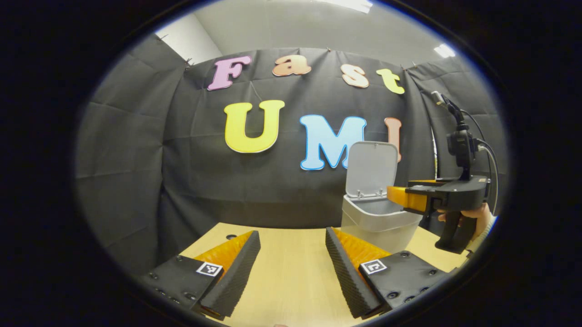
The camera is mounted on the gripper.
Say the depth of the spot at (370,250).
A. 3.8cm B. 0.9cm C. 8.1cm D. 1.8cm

C

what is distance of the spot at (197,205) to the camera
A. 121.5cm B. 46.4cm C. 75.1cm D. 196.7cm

C

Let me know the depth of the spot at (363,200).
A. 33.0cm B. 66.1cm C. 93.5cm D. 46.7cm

D

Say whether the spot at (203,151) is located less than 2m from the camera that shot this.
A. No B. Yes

B

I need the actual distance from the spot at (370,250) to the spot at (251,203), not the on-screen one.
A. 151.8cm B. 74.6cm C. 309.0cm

B

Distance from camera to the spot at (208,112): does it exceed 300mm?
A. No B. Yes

B

